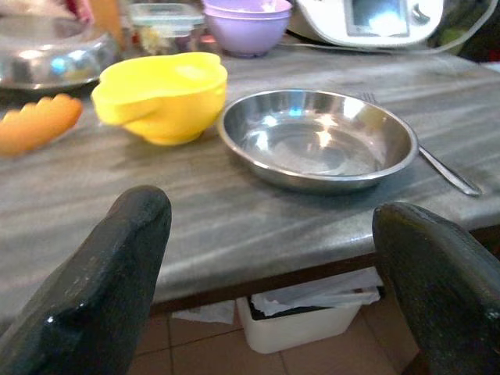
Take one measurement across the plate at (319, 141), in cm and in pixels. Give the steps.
Actual span ≈ 15.6 cm
Opposite edges: (219, 132), (418, 150)
Span in pixels = sqrt((418 - 219)^2 + (150 - 132)^2) = 200 px
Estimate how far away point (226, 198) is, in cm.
23.5
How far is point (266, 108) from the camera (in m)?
0.310
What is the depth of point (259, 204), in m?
0.232
